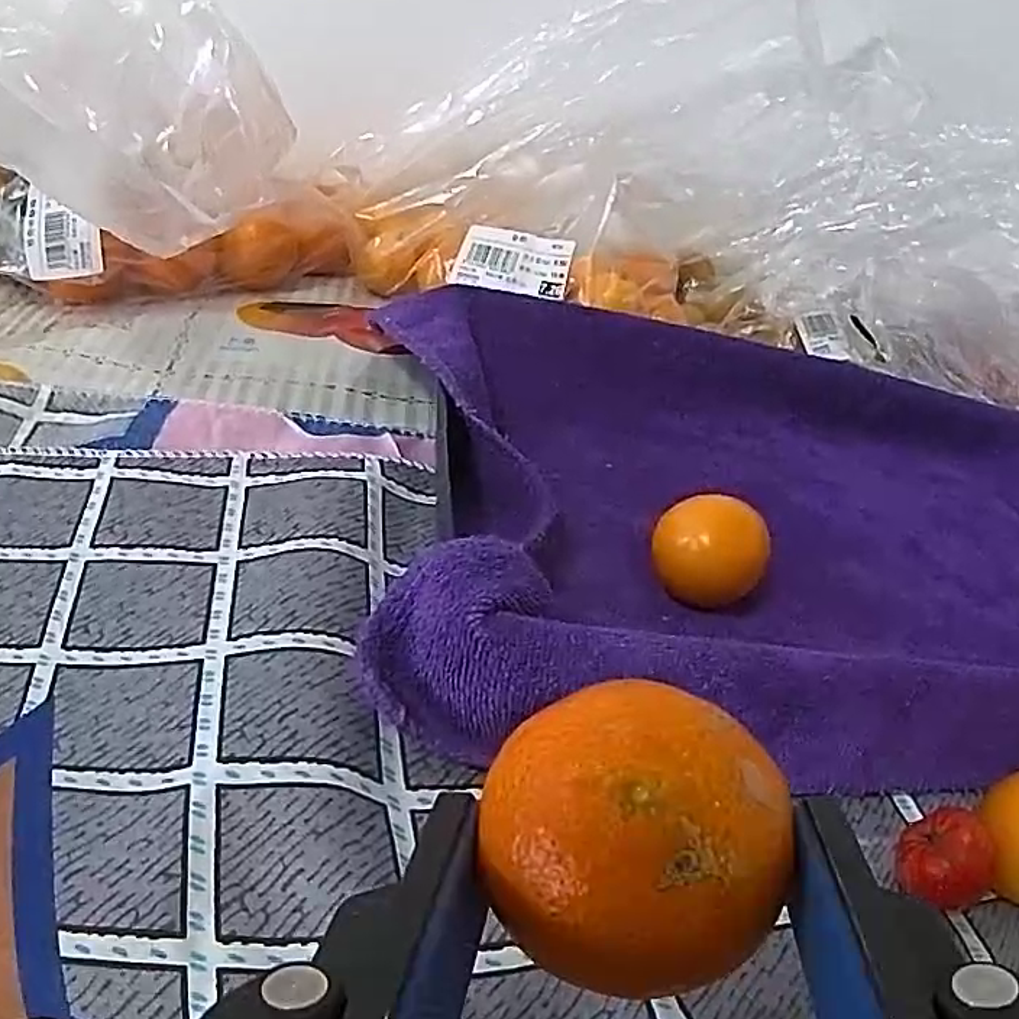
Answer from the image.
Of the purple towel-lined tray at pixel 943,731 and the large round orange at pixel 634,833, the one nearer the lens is the large round orange.
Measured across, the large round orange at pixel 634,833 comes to 3.9 centimeters.
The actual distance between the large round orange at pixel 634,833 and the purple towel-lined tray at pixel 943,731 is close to 13.3 centimeters.
